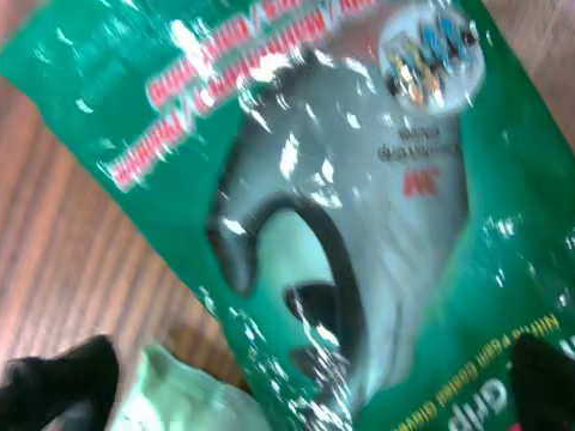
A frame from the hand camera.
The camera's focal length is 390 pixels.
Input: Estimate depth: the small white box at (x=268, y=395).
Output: There isn't a small white box in this view.
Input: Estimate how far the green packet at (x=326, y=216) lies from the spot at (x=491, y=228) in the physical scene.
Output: Approx. 53mm
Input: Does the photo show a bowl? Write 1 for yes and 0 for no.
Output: 0
